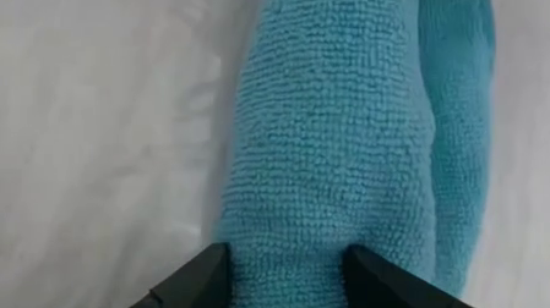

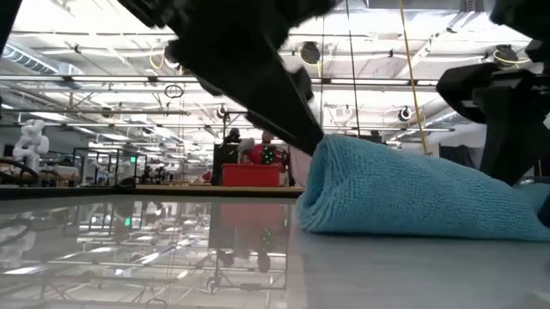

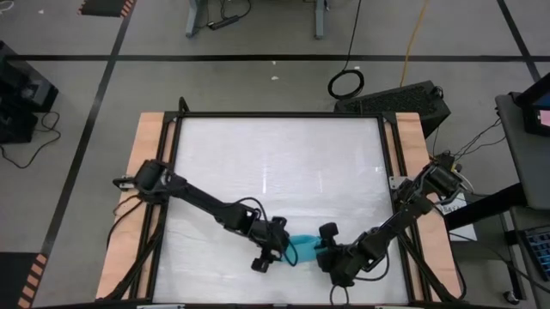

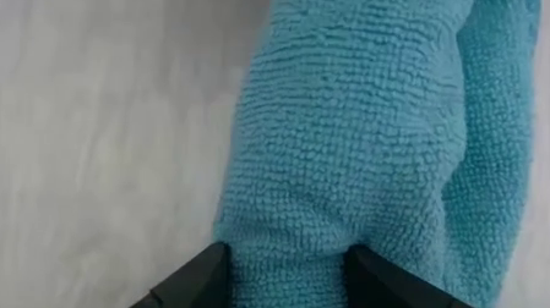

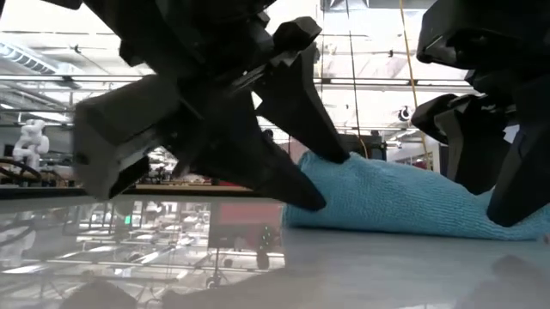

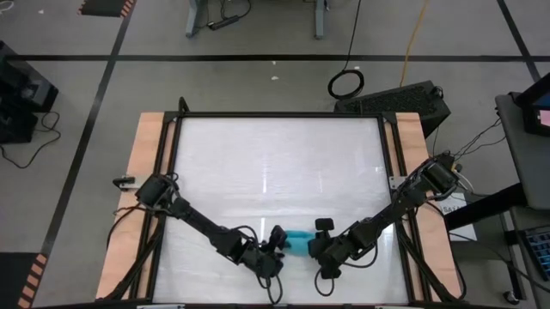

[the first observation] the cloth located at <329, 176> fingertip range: 28 mm
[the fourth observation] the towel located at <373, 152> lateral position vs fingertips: right by 18 mm
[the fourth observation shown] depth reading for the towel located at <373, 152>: 92 mm
